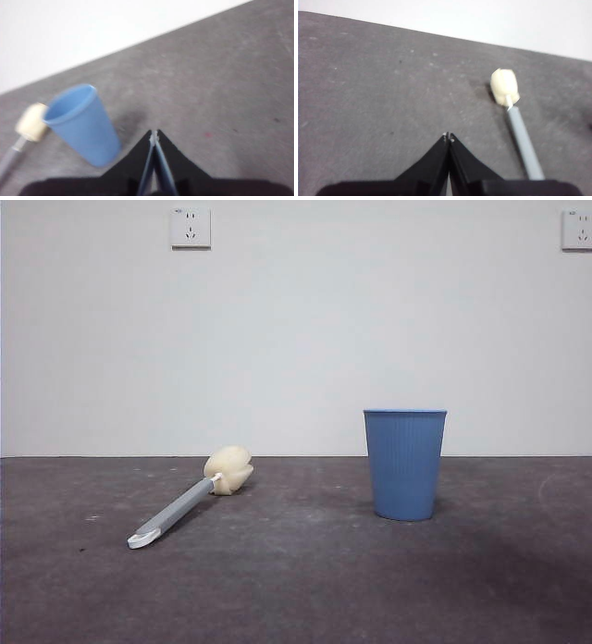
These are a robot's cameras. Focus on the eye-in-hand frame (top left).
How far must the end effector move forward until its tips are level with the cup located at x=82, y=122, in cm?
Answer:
14.2 cm
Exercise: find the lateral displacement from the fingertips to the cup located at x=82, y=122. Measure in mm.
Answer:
Left: 95 mm
